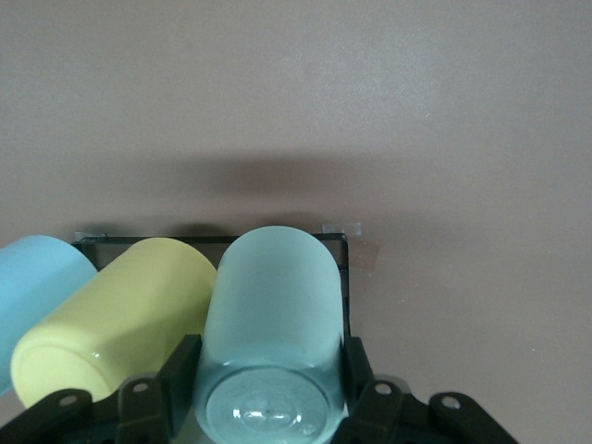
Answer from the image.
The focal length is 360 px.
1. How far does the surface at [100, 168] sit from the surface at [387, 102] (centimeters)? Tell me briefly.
Measured point to point, the surface at [387, 102] and the surface at [100, 168] are 22.7 centimetres apart.
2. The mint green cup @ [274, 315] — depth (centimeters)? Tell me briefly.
The camera sees the mint green cup @ [274, 315] at a depth of 13.6 centimetres.
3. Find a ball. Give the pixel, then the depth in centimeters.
I don't see a ball.
